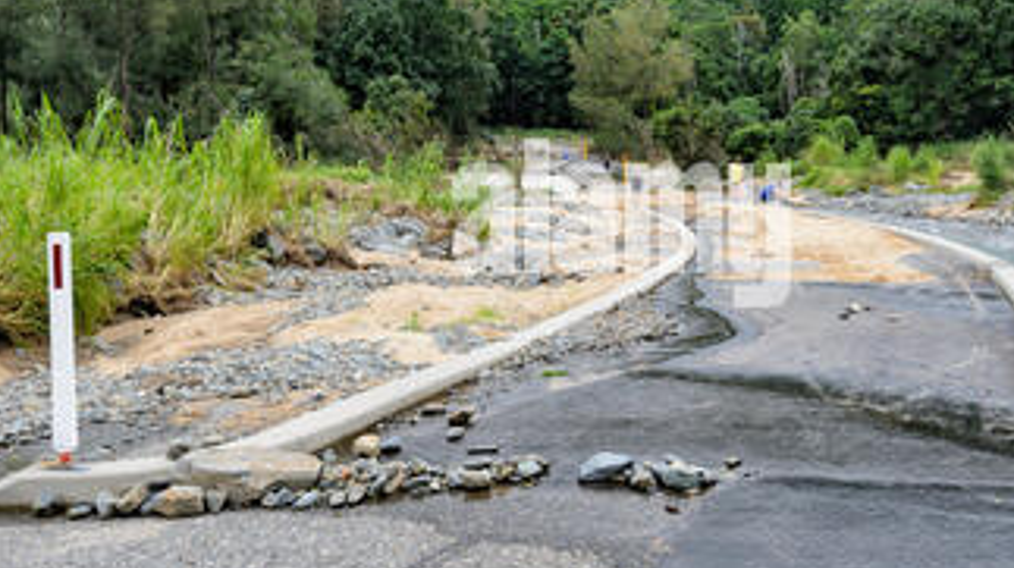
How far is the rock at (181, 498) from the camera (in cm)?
335.9
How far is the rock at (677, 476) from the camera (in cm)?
350.5
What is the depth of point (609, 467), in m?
3.600
